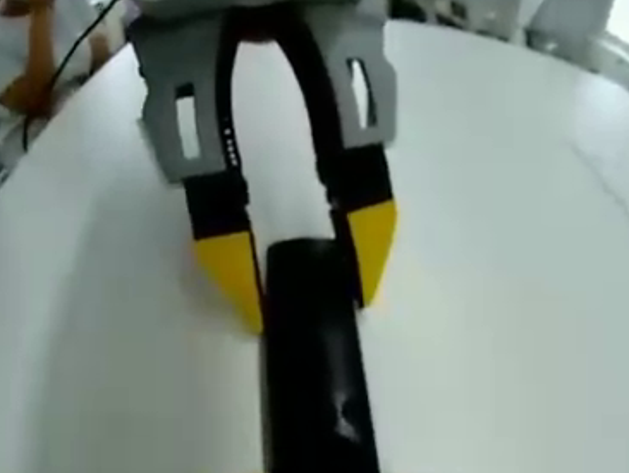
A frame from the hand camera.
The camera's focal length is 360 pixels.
The Euclidean distance from the remote control located at x=318, y=394 to the spot at x=186, y=167 measures 8.9cm.
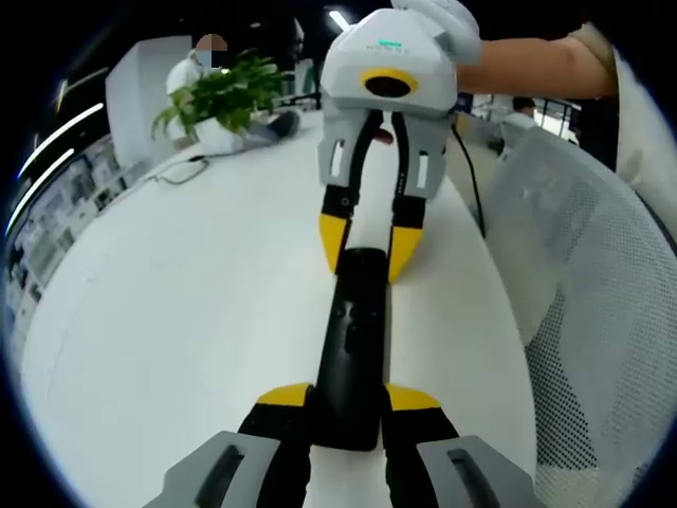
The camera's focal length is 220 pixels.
The Euclidean distance from the spot at x=434, y=330 to the black remote located at x=354, y=339 measures 6.1cm.
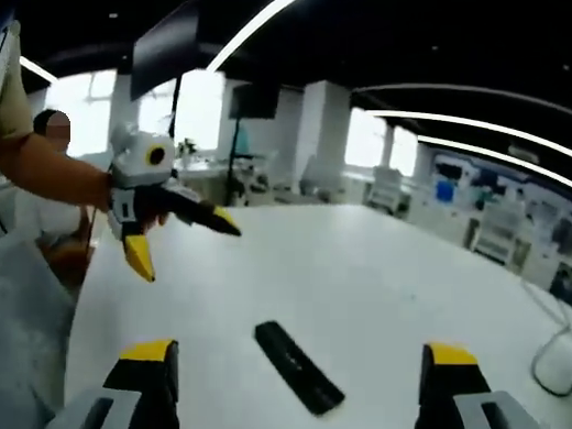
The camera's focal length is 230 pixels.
The Euclidean distance from the spot at x=259, y=123 to the spot at x=207, y=96 measures 105.8cm.
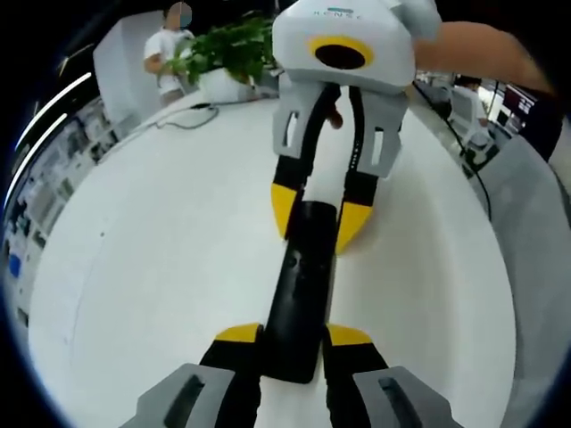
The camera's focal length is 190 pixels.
The Euclidean distance from the long black remote control located at x=299, y=286 to the spot at x=261, y=224 measures 8.5cm.
